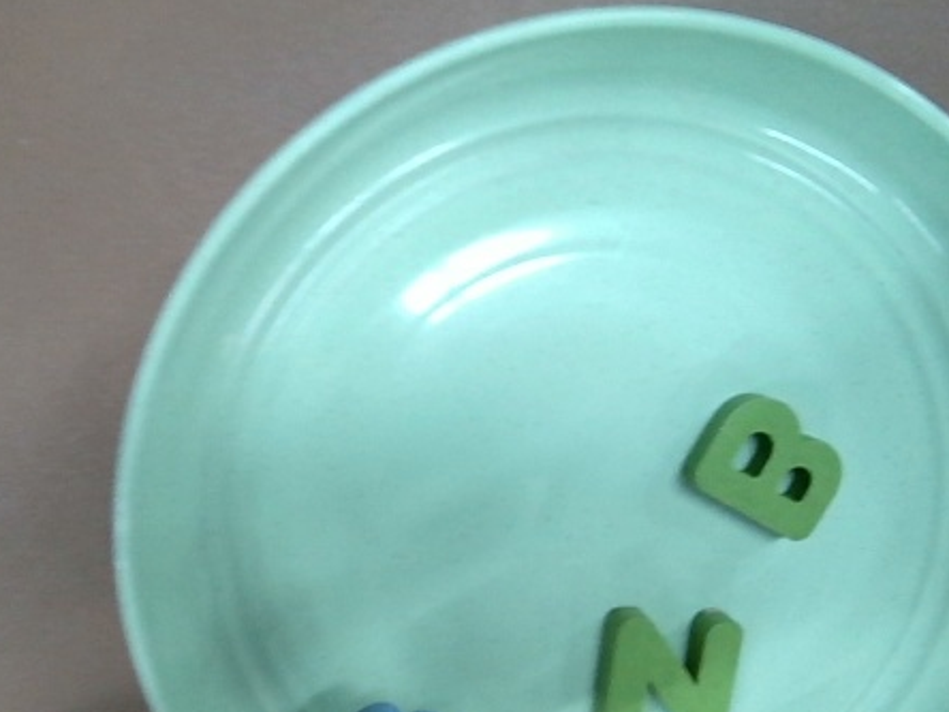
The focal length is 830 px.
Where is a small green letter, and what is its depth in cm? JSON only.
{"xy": [755, 465], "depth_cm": 18.1}
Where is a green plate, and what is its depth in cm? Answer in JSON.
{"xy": [445, 351], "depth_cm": 17.6}
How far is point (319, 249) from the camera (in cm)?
16.5
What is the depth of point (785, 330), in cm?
17.9
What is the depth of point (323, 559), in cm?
18.3
